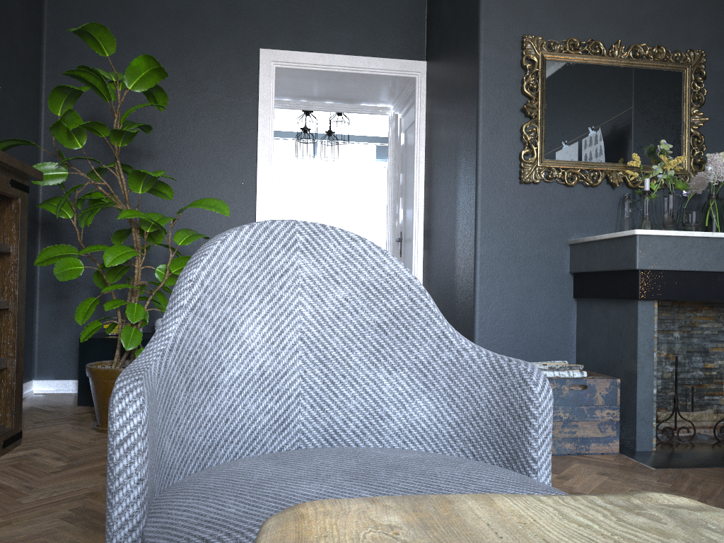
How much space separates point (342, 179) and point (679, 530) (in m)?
8.66

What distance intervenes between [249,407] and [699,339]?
3055mm

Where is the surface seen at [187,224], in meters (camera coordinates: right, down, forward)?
(-1.14, -0.37, 4.11)

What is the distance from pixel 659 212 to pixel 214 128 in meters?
2.74

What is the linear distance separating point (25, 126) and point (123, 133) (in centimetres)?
121

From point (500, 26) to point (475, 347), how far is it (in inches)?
105

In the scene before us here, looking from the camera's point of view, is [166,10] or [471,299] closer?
[471,299]

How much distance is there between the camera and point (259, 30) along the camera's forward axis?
165 inches

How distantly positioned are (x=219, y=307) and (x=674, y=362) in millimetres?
3021

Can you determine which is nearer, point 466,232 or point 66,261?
point 66,261

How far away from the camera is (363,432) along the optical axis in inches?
44.2

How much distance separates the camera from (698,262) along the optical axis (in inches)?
108

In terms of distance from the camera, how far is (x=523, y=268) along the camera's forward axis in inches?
128

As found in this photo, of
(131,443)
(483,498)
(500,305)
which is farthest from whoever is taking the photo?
(500,305)

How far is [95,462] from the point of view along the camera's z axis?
242cm

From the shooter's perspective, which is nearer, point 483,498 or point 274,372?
point 483,498

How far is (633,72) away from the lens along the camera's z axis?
334cm

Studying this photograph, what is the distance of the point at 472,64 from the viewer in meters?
3.34

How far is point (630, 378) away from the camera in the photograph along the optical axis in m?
2.80

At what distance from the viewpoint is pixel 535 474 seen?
3.15 feet

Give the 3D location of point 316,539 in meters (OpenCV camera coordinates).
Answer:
(-0.02, 0.14, 0.34)

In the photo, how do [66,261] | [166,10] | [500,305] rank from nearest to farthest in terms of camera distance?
1. [66,261]
2. [500,305]
3. [166,10]

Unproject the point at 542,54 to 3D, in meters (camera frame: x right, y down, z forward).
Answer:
(0.94, -1.18, 3.25)
